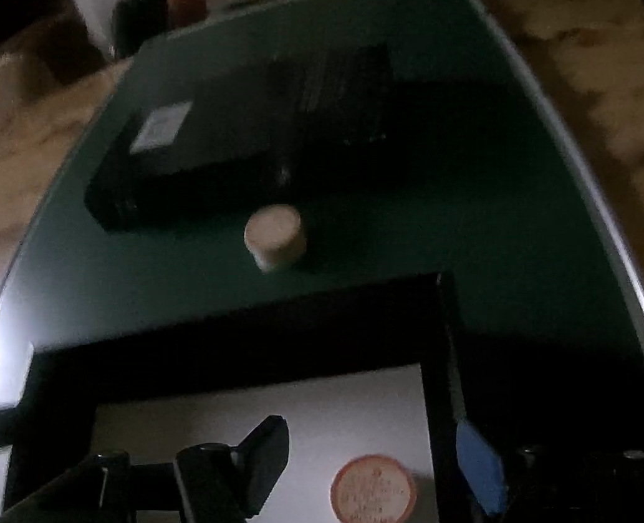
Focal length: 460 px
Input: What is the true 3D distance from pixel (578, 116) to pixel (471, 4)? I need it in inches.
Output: Somewhere around 11.3 inches.
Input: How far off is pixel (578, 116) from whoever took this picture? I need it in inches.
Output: 14.8 inches or so.
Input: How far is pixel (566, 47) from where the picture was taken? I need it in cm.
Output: About 46.4 centimeters.
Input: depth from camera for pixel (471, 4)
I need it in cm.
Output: Depth: 55.2 centimeters.
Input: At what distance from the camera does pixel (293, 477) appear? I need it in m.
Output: 0.226 meters or so.
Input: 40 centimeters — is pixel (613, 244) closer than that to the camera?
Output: yep
